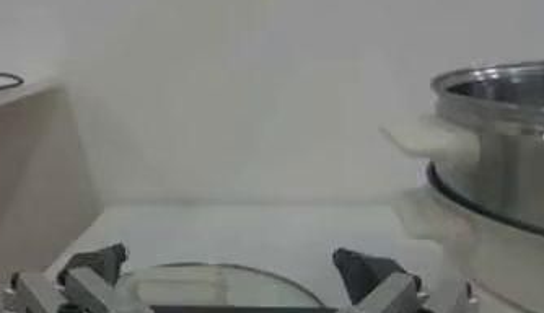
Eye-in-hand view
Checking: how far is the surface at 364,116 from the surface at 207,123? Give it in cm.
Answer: 22.3
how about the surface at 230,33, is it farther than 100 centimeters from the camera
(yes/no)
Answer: No.
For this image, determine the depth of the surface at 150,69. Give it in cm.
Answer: 76.9
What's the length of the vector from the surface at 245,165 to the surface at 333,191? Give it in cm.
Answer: 13.2
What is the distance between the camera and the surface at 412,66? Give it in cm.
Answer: 74.7
